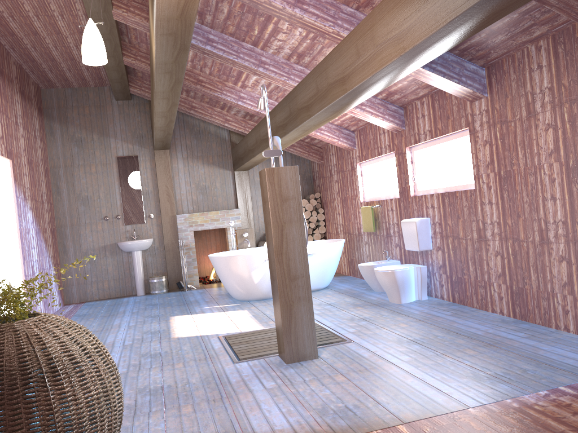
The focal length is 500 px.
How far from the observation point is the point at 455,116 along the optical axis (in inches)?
193

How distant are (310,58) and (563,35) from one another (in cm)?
250

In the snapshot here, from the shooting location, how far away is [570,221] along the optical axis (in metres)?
3.65

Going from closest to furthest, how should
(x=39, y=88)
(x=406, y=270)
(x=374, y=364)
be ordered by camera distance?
(x=374, y=364) < (x=406, y=270) < (x=39, y=88)

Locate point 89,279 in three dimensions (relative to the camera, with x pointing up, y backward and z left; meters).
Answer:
(-1.08, -8.49, 3.38)

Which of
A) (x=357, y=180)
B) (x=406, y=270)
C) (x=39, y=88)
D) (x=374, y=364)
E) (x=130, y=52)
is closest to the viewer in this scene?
(x=374, y=364)

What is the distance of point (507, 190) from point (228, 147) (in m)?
5.82

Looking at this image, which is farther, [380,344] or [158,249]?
[158,249]

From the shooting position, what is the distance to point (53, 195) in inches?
330

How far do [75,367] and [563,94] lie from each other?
358 centimetres

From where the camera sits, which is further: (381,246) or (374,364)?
(381,246)

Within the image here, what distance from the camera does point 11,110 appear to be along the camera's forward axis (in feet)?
21.2

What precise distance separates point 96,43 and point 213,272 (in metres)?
6.20

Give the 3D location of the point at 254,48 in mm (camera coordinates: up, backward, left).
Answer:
(1837, -5457, 372)

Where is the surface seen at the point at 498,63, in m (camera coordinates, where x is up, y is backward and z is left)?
(1.29, -4.21, -1.77)

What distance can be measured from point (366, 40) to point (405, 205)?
9.93 ft

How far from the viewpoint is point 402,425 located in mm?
2526

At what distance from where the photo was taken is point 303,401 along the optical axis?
2975mm

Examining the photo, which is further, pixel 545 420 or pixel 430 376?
pixel 430 376

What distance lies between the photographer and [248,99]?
275 inches

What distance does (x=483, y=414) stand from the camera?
2556mm

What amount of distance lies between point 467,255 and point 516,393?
91.1 inches

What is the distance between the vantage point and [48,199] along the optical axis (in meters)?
8.05
